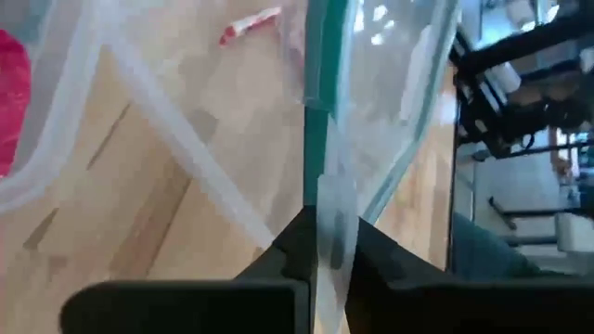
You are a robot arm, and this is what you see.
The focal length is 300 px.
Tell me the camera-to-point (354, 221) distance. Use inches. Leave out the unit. 3.5
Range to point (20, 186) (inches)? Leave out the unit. 6.3
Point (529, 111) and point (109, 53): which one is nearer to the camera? point (109, 53)
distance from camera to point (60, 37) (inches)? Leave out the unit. 7.4
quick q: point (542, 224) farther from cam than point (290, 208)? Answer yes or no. Yes
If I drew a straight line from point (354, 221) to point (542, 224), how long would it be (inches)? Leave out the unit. 142.6
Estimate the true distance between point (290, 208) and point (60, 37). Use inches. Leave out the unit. 8.3
